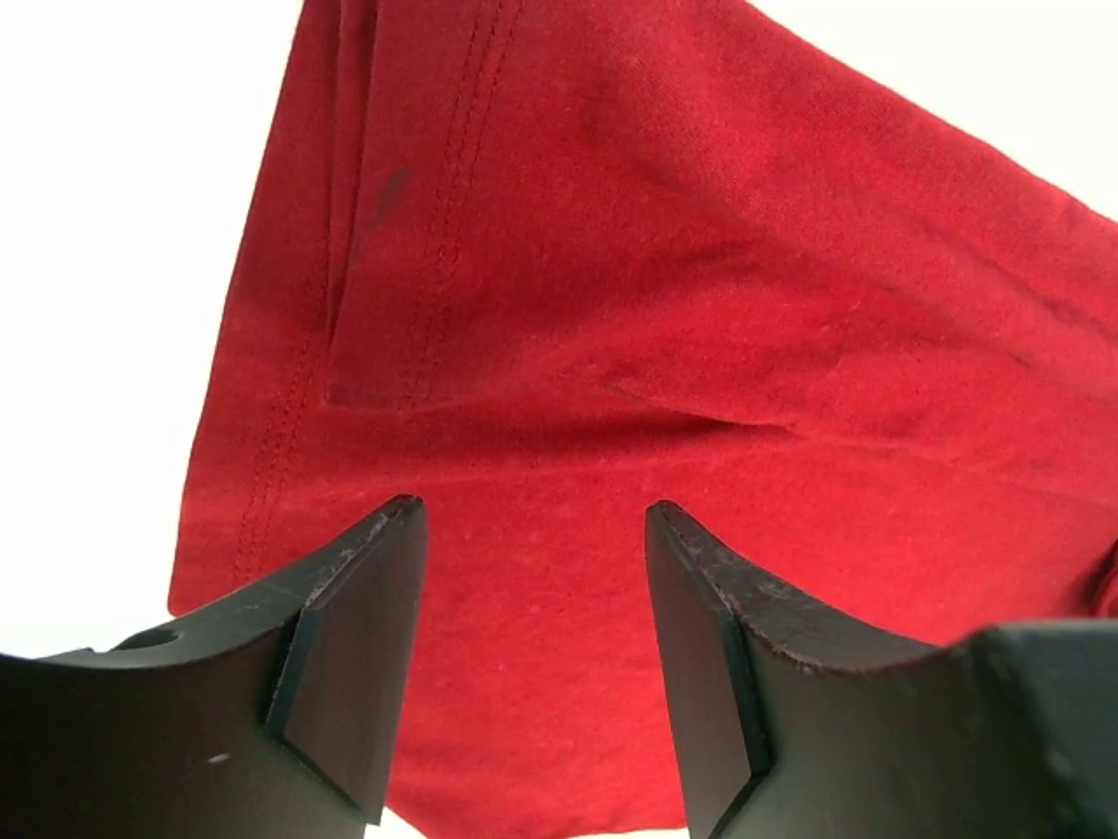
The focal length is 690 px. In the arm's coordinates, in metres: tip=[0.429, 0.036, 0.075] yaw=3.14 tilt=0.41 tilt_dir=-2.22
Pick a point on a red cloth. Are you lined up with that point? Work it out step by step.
Red cloth: at (587, 261)
Going straight down, the gripper lands at: (494, 390)
Error right in the picture ≈ 0.025 m
Error up in the picture ≈ 0.037 m
Picture right, in the arm's axes = (cos(yaw), sin(yaw)) = (cos(3.14), sin(3.14)) = (-1.000, 0.002)
Picture up, in the arm's axes = (-sin(yaw), cos(yaw)) = (-0.002, -1.000)
Move = error right × picture right + error up × picture up = 0.025 × (-1.000, 0.002) + 0.037 × (-0.002, -1.000) = (-0.025, -0.037) m
Goal = tip + move = (0.429, 0.036) + (-0.025, -0.037) = (0.404, -0.001) m
Length of the move = √((-0.025)² + (-0.037)²) = 0.045 m
Lined up (within 0.02 m)? 0.045 ≥ 0.02, so no
